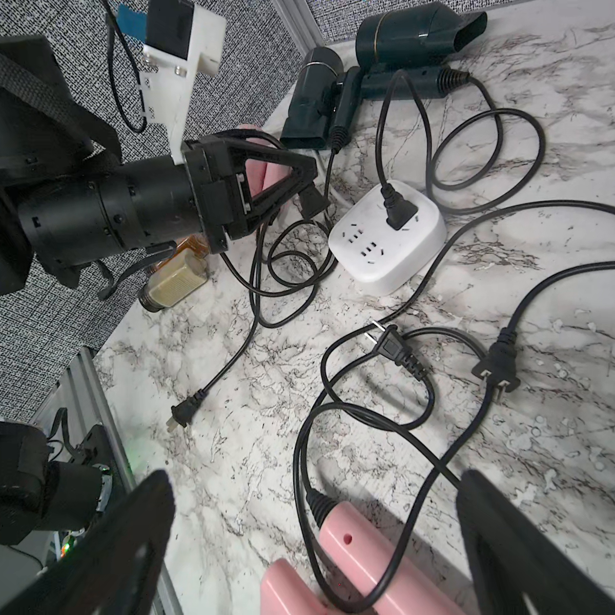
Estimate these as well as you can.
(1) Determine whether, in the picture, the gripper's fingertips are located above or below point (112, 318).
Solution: below
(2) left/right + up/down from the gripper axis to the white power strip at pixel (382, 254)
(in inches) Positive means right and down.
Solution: 2.3, 0.9
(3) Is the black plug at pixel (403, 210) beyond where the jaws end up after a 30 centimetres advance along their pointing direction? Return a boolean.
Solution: false
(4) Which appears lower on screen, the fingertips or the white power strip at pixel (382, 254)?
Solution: the fingertips
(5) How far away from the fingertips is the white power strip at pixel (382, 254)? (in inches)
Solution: 9.9
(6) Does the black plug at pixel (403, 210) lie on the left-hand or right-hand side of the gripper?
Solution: right
